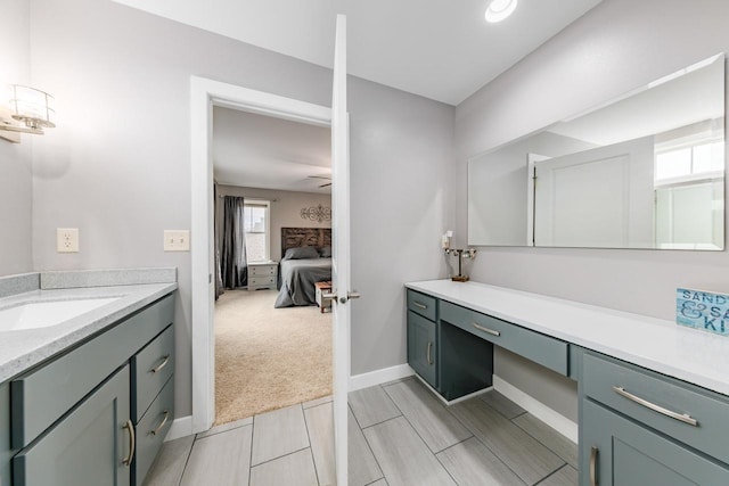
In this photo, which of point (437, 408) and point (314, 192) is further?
point (314, 192)

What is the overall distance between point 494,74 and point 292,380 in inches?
111

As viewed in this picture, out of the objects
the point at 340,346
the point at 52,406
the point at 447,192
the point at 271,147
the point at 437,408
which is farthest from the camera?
the point at 271,147

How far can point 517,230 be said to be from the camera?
171 cm

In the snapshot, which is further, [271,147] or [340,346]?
[271,147]

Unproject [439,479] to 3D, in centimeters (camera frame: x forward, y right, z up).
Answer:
(116, 35, -112)

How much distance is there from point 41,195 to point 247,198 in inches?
193

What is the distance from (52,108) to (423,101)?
2.27 meters

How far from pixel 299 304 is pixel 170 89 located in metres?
3.37

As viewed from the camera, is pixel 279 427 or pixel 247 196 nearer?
pixel 279 427

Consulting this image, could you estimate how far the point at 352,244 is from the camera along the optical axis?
1.84 m

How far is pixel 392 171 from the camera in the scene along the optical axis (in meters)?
1.97

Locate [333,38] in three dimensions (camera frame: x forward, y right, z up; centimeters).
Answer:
(155, -20, 129)

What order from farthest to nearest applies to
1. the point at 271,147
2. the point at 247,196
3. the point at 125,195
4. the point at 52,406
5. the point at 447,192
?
the point at 247,196 → the point at 271,147 → the point at 447,192 → the point at 125,195 → the point at 52,406

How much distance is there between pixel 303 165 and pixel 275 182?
1.57 meters

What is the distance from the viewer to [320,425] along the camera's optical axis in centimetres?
152

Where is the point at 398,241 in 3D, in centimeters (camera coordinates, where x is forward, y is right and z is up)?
(199, 27, 1)

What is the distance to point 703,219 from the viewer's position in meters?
0.99

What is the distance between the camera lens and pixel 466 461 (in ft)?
4.12

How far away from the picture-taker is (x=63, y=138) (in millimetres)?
1229

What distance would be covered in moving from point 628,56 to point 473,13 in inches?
30.8

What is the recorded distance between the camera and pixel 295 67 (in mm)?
1679

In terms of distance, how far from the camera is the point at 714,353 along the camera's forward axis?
2.50ft
